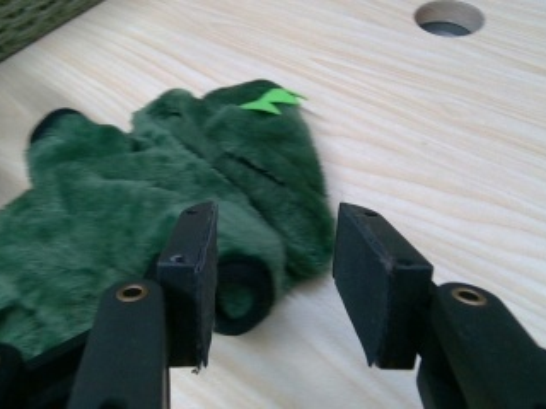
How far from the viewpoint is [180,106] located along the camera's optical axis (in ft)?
0.697

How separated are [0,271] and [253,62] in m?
0.216

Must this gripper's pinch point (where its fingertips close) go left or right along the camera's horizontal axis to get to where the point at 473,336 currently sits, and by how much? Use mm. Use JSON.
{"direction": "right", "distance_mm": 32}

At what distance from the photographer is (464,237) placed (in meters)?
0.195

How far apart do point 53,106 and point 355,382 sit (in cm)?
27.3

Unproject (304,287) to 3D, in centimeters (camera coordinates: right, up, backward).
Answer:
(1.5, -4.1, -18.4)

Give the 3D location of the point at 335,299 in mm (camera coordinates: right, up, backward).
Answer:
(29, -45, -180)

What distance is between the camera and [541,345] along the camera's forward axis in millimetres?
166

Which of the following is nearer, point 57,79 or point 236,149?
point 236,149

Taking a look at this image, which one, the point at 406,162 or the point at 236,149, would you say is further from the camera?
the point at 406,162

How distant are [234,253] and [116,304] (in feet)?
0.258

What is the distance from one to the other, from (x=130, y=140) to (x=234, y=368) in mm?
126

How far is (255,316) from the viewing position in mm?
147

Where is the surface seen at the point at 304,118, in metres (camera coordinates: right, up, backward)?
(0.020, 0.056, -0.246)

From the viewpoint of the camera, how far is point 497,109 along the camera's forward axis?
24.1cm

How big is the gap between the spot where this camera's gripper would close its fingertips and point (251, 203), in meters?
0.069

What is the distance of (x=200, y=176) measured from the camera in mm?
184

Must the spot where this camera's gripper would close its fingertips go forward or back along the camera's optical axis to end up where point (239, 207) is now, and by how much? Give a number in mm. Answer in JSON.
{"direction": "forward", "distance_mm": 59}

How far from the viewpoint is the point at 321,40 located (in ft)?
0.953

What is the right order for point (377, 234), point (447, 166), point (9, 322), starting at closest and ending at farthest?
point (377, 234) → point (9, 322) → point (447, 166)

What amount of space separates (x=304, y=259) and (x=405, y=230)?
0.058m

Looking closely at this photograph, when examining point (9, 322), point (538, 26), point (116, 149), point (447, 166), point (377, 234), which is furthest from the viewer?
point (538, 26)

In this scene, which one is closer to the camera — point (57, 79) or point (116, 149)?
point (116, 149)

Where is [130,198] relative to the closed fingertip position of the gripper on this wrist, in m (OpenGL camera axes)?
(-0.059, 0.009, -0.040)

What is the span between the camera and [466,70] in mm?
262

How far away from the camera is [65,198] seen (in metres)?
0.163
